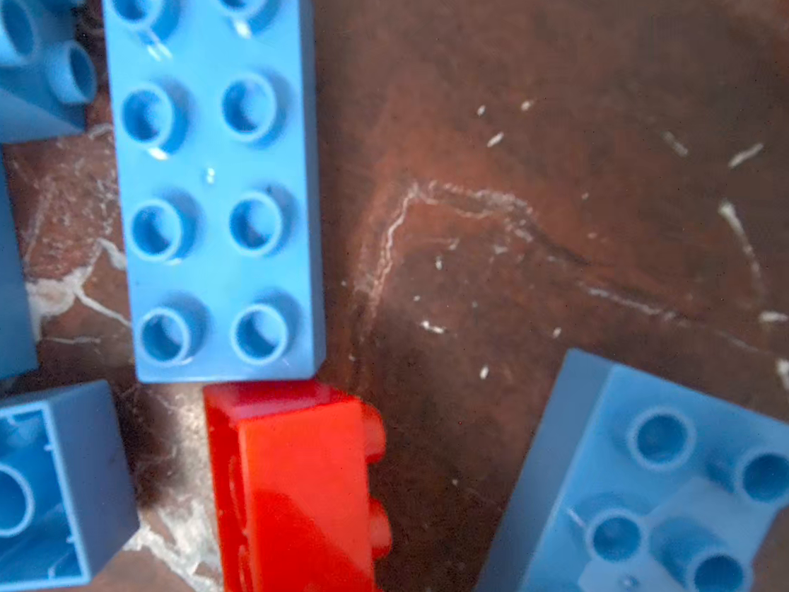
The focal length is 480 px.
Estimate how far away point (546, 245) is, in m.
0.092
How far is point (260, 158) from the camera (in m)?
0.077
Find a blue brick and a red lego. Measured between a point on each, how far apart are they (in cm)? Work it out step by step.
Blue brick: pixel (208, 22), depth: about 7.5 cm
Red lego: pixel (297, 438), depth: about 6.9 cm
Offset across the image: about 6.2 cm
Depth offset = 7.5 - 6.9 = 0.6 cm
Distance = sqrt(offset across the image^2 + depth offset^2) = sqrt(6.2^2 + 0.6^2) = 6.2 cm
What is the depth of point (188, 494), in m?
0.107
